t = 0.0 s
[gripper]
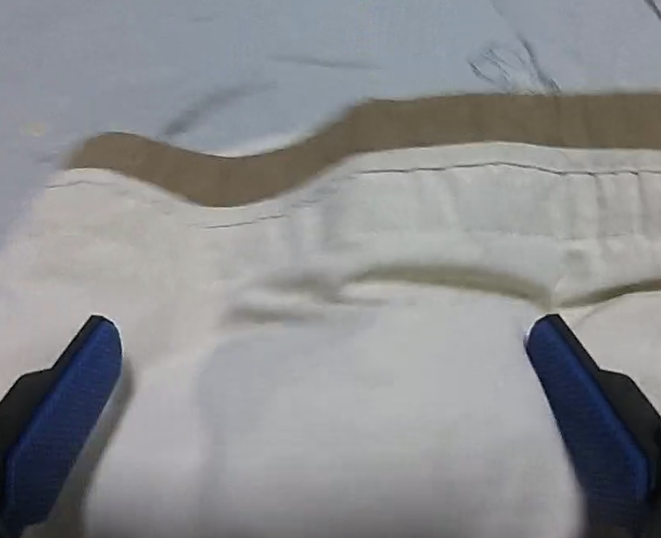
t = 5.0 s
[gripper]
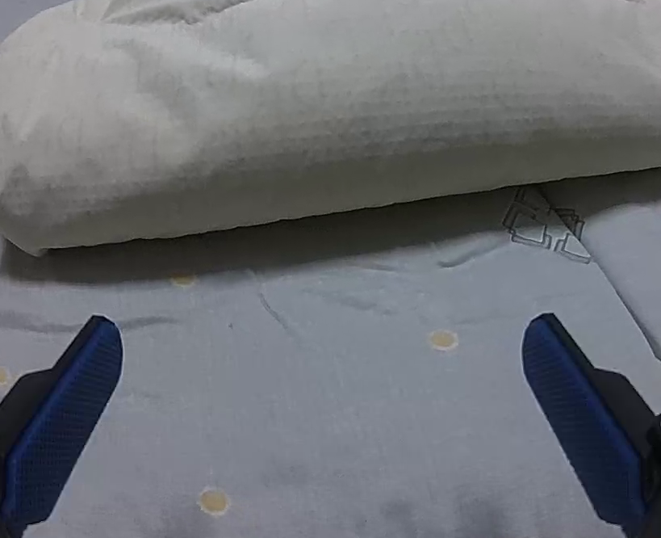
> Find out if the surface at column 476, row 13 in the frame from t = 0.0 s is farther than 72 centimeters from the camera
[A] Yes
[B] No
B
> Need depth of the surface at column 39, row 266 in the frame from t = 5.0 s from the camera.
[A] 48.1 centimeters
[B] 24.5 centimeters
B
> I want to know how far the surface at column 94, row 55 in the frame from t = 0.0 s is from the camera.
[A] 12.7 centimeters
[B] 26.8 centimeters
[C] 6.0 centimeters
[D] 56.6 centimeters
B
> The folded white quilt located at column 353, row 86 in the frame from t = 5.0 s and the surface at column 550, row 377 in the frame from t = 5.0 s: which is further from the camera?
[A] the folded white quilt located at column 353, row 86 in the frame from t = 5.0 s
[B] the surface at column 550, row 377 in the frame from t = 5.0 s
A
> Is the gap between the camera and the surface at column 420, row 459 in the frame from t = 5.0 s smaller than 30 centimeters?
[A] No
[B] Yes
B
